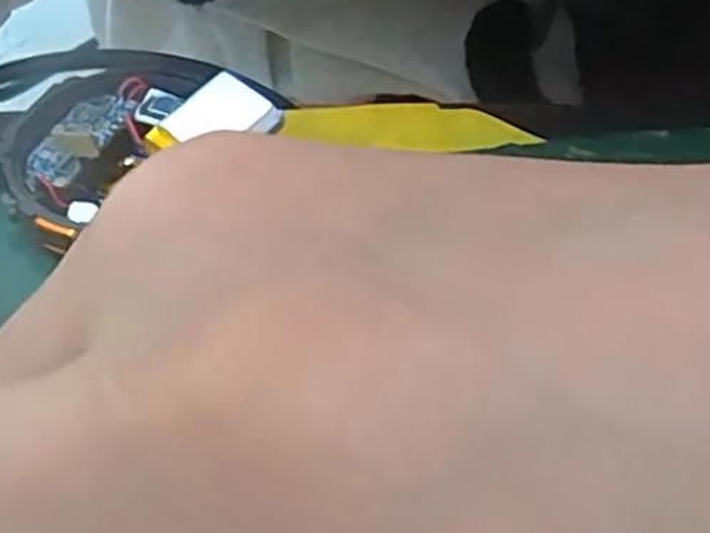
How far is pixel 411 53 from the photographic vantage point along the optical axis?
0.852 feet

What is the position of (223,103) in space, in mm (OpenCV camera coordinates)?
(-26, -32, 157)

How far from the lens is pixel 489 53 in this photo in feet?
0.848

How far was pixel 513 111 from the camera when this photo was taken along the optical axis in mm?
260

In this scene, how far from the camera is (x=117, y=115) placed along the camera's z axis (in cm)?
16.6

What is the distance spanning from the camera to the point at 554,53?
26.2 centimetres

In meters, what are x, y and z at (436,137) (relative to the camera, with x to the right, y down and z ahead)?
(0.016, -0.027, 0.174)

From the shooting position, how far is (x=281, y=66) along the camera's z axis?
29.1 centimetres

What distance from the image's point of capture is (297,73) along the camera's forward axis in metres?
0.289

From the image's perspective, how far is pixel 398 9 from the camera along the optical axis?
0.844 feet

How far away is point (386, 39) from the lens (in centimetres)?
26.0
